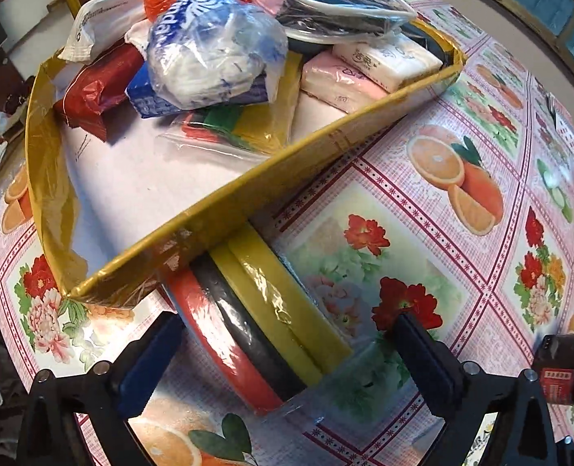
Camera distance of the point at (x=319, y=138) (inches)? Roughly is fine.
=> 3 inches
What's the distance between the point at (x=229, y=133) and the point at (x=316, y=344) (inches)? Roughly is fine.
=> 4 inches
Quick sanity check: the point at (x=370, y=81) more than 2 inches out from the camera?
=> yes
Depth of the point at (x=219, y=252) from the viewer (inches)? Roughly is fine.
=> 4 inches
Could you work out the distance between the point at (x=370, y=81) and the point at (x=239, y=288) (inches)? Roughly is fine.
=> 5 inches
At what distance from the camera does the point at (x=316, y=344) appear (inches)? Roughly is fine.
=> 4 inches
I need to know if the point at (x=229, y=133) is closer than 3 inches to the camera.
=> no
